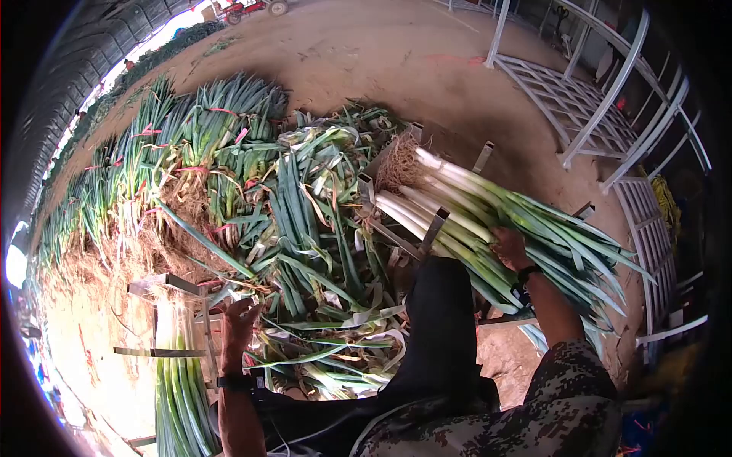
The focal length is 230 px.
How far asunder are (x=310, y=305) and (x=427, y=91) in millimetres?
1489

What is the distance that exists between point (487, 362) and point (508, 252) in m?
0.517

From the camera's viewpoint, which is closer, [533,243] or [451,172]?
[533,243]

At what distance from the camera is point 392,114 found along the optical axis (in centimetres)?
117.6

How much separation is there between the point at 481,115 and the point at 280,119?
130.5cm

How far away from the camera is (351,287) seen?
2.557ft

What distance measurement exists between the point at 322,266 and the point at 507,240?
0.618m

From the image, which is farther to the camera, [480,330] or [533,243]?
[480,330]

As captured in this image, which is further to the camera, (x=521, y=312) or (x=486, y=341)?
(x=486, y=341)

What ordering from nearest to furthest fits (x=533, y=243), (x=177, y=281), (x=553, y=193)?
(x=533, y=243)
(x=177, y=281)
(x=553, y=193)

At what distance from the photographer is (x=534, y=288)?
37.0 centimetres

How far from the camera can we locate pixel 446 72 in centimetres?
151.7

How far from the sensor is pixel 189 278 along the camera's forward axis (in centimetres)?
88.8

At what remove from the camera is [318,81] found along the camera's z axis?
147.5 cm

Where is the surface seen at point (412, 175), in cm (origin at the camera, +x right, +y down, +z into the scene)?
(16.2, -17.0, 74.0)

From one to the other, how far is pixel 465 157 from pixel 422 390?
1.075 meters

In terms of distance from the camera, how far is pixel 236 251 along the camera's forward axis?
2.861ft

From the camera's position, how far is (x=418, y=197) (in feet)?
2.361

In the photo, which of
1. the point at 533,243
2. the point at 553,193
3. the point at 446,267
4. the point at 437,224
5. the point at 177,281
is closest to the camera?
the point at 446,267

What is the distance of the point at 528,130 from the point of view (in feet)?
4.248

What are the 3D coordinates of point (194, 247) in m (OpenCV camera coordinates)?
(-0.764, 0.091, 0.863)

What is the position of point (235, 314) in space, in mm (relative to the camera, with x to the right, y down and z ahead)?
(-260, 177, 402)

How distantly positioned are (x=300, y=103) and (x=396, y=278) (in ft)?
4.033
